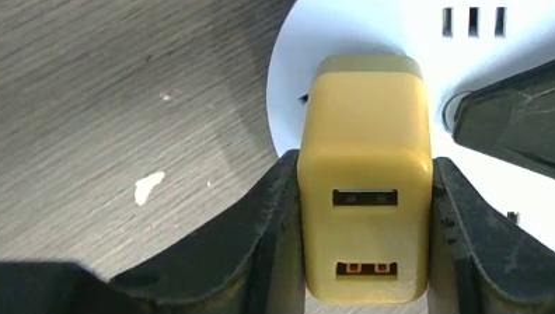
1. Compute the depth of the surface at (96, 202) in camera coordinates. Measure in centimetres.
approximately 17.3 centimetres
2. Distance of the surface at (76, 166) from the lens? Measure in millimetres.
approximately 164 millimetres
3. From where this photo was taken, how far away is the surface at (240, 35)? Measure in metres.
approximately 0.172 metres
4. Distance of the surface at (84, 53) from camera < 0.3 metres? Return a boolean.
true
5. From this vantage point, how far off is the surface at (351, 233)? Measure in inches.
approximately 4.7 inches
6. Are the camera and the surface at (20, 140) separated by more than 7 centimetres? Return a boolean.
true
